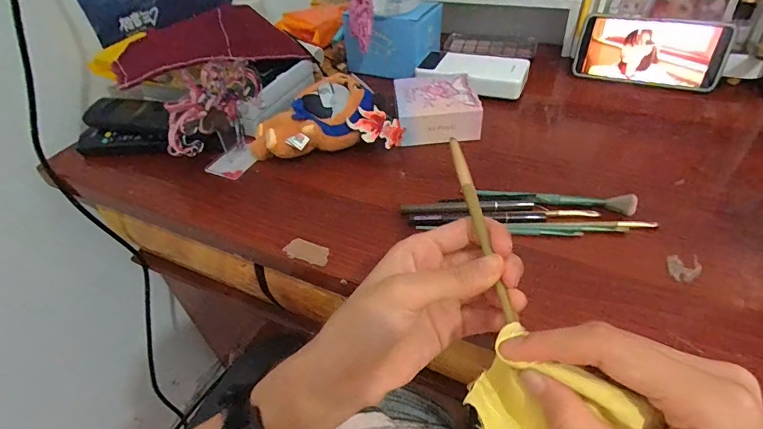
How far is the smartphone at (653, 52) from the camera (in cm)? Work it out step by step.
Opposite edges: (579, 47), (728, 58)
Real size parallel to the image plane ≈ 19.2 cm
Size in the image = √((728 − 579)² + (58 − 47)²) = 149 px
Focal length ≈ 420 px
Depth = focal length × real size ÷ size in the image = 420 × 19.2 ÷ 149 = 54.1 cm
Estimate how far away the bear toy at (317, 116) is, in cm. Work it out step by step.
Opposite edges: (249, 145), (404, 129)
Real size parallel to the image plane ≈ 17.8 cm
Size in the image = √((404 − 249)² + (145 − 129)²) = 156 px
Depth = focal length × real size ÷ size in the image = 420 × 17.8 ÷ 156 = 47.9 cm
